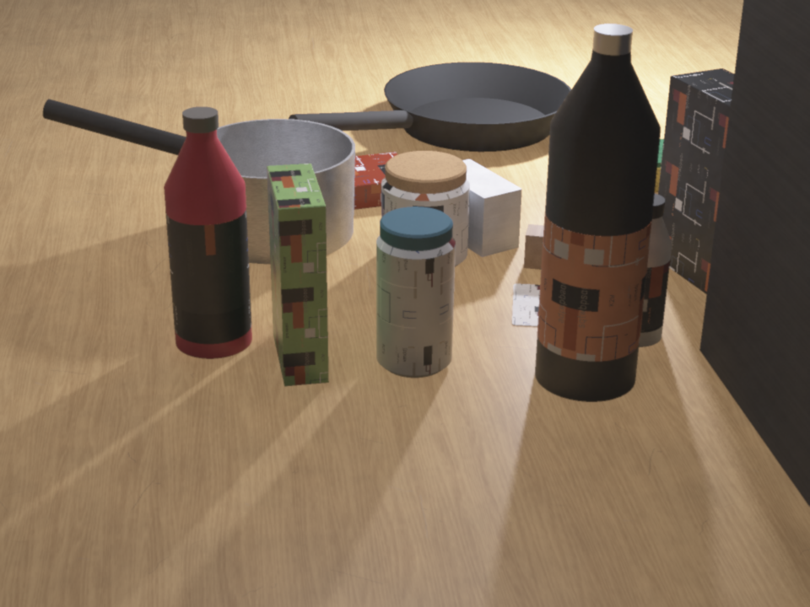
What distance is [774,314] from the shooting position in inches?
42.82

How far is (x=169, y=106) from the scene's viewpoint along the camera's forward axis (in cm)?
182.3

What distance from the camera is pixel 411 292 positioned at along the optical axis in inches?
45.85

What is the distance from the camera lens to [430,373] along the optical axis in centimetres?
120.4

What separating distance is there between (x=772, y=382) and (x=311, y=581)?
40.4 centimetres

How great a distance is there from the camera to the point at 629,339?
1.16 metres

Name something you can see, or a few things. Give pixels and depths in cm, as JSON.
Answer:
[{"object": "jar", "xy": [415, 292], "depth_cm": 116.4}]

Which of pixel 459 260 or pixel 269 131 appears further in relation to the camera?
pixel 269 131

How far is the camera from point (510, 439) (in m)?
1.12

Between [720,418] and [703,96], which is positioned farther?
[703,96]

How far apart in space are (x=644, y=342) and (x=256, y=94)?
0.81m

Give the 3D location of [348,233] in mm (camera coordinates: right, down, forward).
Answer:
(-60, -73, 1452)

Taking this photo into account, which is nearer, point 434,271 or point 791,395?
point 791,395

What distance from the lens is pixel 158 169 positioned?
5.342 ft

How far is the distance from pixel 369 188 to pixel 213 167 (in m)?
0.38

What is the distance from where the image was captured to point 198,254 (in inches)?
46.76

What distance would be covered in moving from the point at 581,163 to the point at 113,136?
587 millimetres

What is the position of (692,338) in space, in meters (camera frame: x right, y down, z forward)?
(0.265, 0.032, 1.279)
